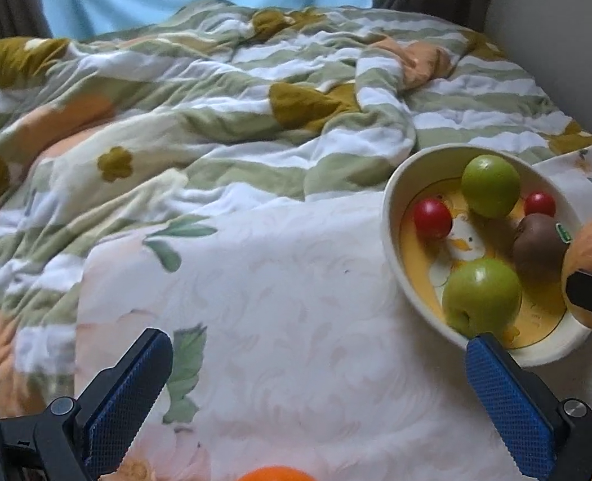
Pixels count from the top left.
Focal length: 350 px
**Question:** How far away from the viewer does point (289, 458) sit (millimeters)? Return JSON.
**Answer:** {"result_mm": 178}

**Question:** Please tell me the depth of point (227, 188) as seen from the camera. Give it in millimeters. Return JSON.
**Answer:** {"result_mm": 523}

**Question:** Depth reading at point (528, 120) (millimeters)? Return JSON.
**Answer:** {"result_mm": 661}

**Question:** camera distance: point (423, 285) less than point (92, 191)? Return JSON.
**Answer:** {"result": true}

**Question:** what depth is point (558, 115) at
Give it in millimeters. Return JSON.
**Answer:** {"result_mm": 645}

**Question:** How far is point (239, 253) from where the picture was taken (millimeters)? Return JSON.
**Answer:** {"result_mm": 258}

